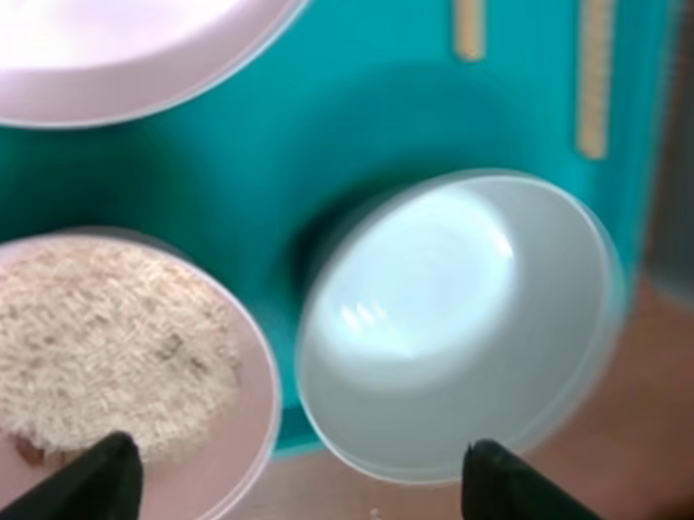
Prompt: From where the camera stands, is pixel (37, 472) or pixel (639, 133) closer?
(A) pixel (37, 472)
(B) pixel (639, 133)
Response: A

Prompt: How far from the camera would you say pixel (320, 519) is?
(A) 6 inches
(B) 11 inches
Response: B

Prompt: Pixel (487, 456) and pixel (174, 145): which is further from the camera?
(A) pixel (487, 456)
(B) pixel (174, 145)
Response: B

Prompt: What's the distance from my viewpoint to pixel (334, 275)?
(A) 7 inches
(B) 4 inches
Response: A

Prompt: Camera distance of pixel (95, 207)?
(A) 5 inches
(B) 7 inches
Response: B

